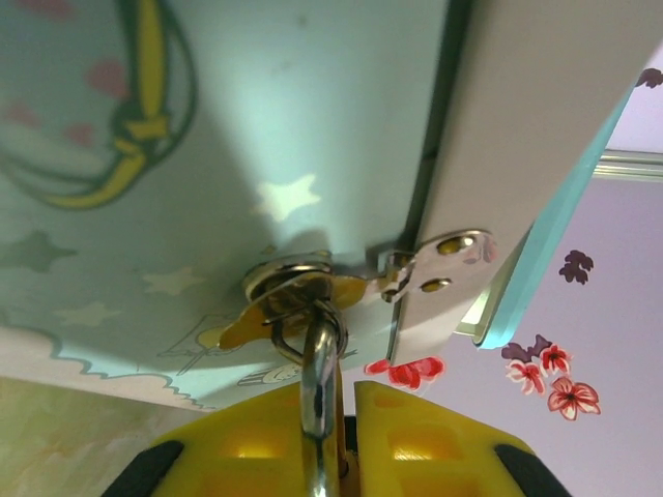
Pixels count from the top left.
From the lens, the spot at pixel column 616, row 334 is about 60 centimeters away.
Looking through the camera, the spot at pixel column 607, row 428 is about 56 centimeters away.
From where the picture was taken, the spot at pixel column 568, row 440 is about 56 centimeters away.
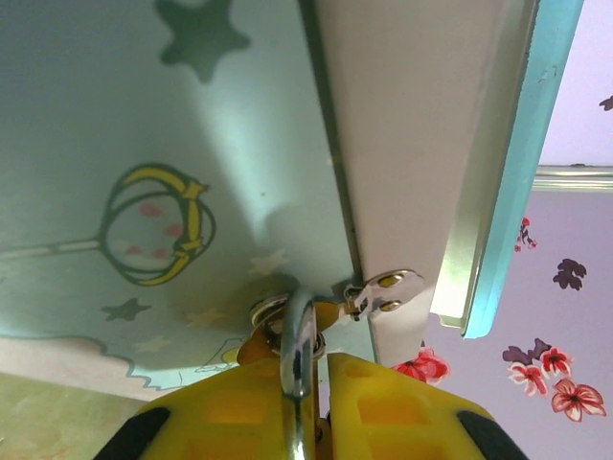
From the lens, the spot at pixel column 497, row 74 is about 18 centimeters away.
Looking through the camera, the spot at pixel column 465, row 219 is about 24 centimeters away.
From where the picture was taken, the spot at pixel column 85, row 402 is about 15 centimeters away.
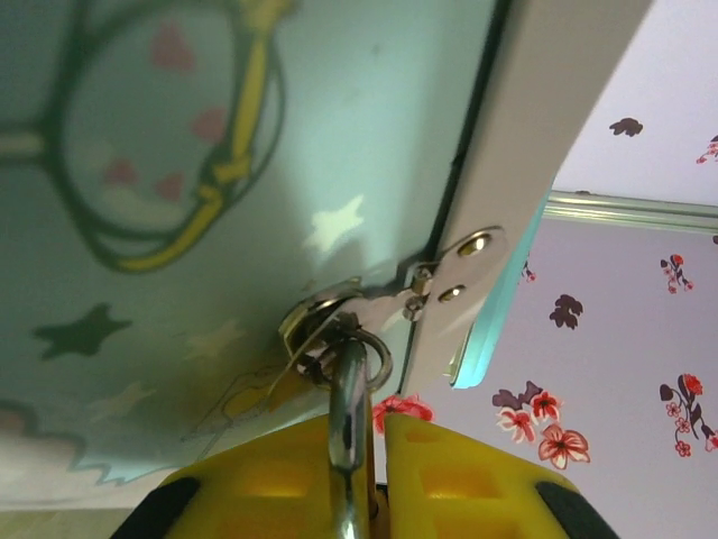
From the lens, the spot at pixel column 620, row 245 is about 72 centimeters away.
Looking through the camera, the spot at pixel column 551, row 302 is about 69 centimeters away.
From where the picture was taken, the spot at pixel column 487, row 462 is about 7 centimeters away.
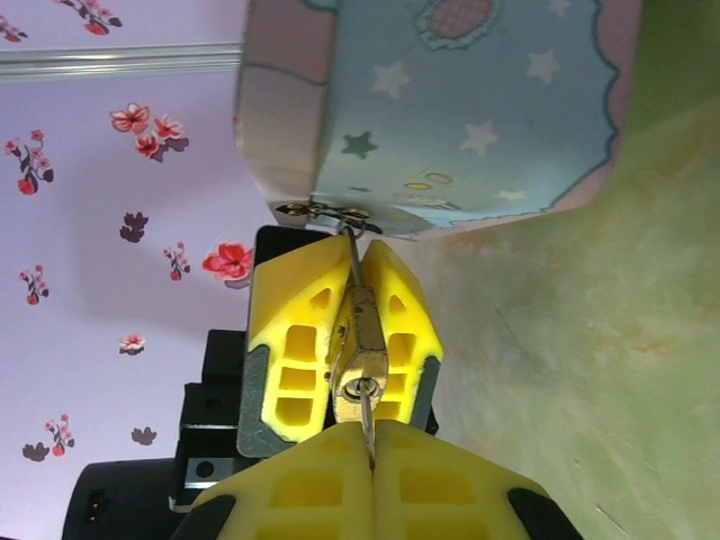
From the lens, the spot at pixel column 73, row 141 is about 79 centimeters away.
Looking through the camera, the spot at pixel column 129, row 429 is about 77 centimeters away.
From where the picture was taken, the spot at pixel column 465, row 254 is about 26 centimeters away.
